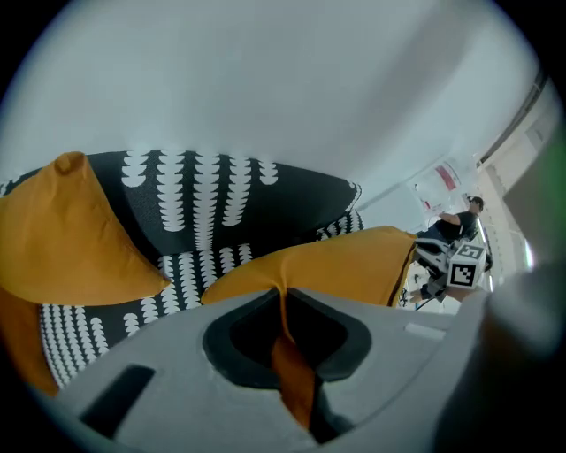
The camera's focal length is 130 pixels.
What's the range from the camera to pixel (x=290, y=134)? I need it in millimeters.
252 millimeters

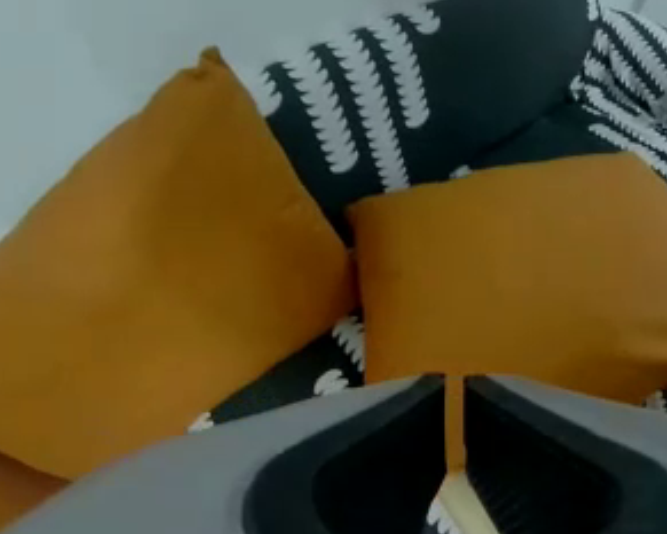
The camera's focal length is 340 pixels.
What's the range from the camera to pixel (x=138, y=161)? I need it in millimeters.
297 millimeters

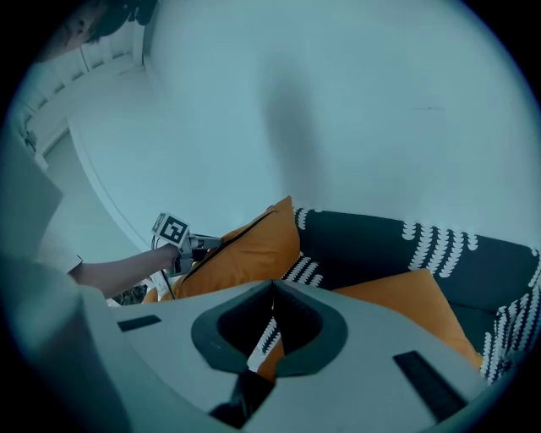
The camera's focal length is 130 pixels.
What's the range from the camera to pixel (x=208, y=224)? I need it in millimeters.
1226 millimeters

